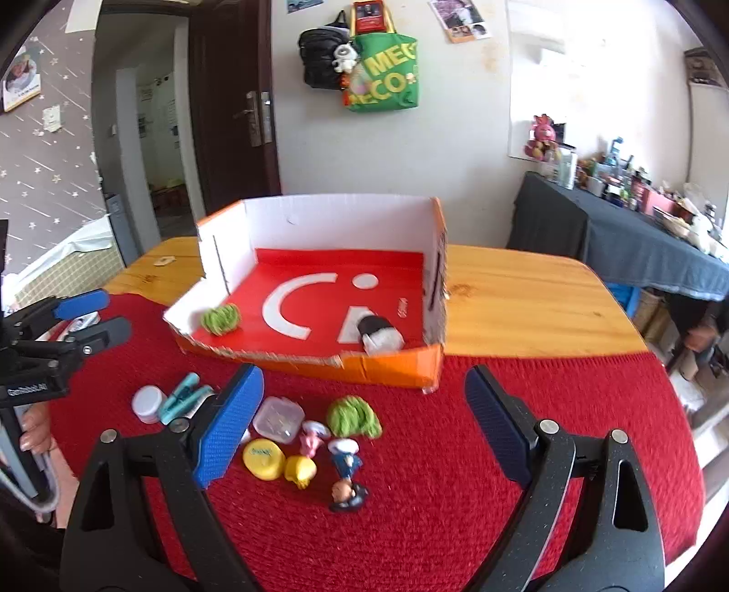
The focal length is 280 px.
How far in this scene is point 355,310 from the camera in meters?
0.324

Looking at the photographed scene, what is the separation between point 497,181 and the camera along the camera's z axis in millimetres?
1192

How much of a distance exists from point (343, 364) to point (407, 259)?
0.717 ft

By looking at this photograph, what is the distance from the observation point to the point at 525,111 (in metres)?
0.955

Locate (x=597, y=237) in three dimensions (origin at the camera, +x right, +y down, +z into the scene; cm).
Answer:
(66.5, -15.1, 58.0)

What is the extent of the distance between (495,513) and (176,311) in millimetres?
347

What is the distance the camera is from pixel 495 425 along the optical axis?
2.95 inches

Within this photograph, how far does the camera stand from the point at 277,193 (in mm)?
1192

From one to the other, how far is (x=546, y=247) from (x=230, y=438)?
108.4cm

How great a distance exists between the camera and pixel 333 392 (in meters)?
0.229

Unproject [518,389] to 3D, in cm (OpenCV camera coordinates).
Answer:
(14.1, 9.0, 21.4)

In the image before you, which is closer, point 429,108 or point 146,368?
point 146,368

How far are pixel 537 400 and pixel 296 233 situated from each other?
0.366 meters

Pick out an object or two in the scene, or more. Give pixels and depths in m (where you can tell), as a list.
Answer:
- green yarn ball [222, 318]: 0.278 m
- wooden table [524, 309]: 0.319 m
- clear small case [278, 419]
- cluttered dark table [638, 246]
- yellow lid [262, 458]: 0.164 m
- black-and-white roll [379, 331]: 0.251 m

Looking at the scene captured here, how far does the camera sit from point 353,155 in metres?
1.311

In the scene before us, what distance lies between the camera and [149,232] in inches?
87.71

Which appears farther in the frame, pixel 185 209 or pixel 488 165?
pixel 185 209

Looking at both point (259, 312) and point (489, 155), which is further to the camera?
point (489, 155)
